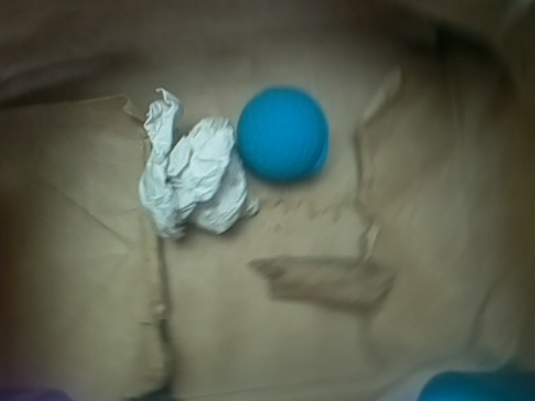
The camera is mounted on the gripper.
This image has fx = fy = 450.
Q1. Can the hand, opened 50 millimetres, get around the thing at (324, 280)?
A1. yes

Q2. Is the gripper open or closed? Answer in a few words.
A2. It is open.

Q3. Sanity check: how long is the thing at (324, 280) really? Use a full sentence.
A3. Along its longest axis, the thing at (324, 280) measures 56 millimetres.

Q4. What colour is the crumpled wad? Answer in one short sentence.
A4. The crumpled wad is white.

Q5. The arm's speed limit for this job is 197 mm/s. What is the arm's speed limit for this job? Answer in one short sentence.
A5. The arm's speed limit is 197 mm/s.

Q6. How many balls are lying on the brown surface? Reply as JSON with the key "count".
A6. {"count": 1}

